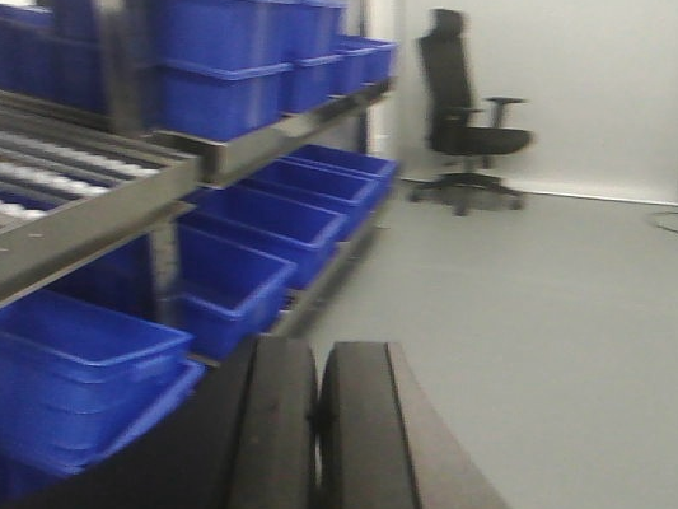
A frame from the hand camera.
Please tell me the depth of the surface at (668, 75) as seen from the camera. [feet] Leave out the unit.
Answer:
11.3
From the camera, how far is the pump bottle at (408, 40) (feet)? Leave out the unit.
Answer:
Not in this picture
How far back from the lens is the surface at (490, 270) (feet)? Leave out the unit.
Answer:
8.5
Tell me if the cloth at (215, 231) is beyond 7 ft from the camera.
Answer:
Not in this picture
